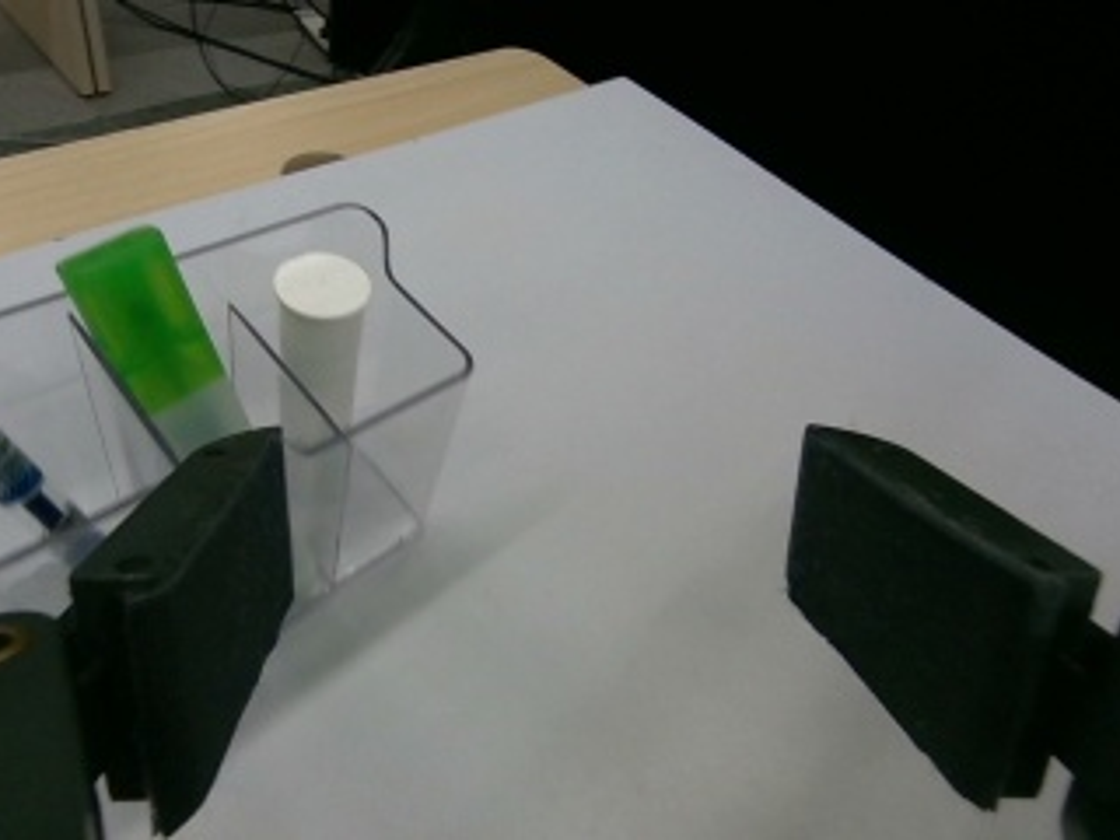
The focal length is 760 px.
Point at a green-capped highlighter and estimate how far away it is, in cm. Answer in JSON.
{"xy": [120, 278], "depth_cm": 16.5}
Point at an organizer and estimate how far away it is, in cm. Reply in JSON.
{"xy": [22, 358], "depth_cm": 17.4}
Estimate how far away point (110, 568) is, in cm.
6.6
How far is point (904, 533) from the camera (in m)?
0.078
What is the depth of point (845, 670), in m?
0.272
